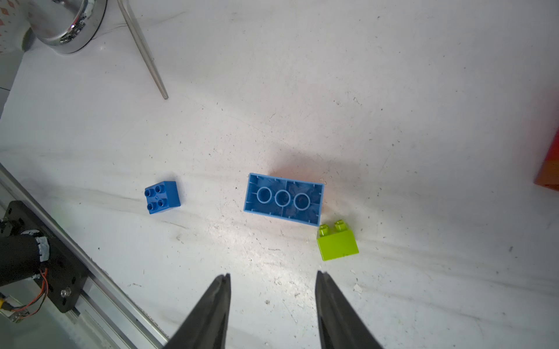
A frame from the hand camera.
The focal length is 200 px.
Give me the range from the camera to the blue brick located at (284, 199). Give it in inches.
6.6 in.

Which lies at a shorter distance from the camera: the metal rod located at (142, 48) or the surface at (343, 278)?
The surface at (343, 278).

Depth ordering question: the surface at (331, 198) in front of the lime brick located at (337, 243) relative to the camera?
Nope.

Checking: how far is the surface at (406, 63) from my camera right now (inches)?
7.6 in.

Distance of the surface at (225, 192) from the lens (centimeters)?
23.5 cm.

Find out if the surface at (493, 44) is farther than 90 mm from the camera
Yep.

